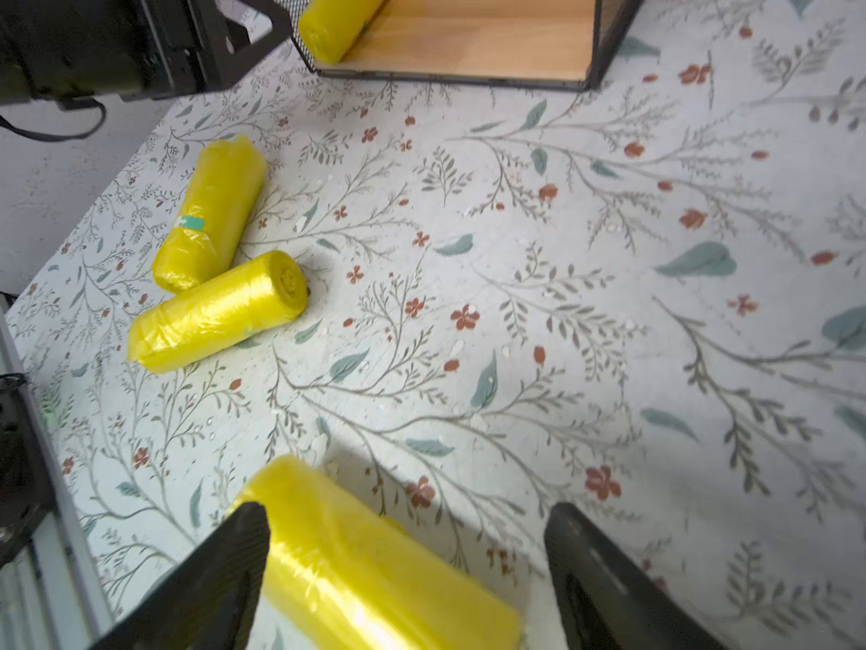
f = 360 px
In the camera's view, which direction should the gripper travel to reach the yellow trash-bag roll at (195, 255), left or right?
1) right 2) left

2

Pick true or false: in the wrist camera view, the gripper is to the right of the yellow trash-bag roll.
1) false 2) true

2

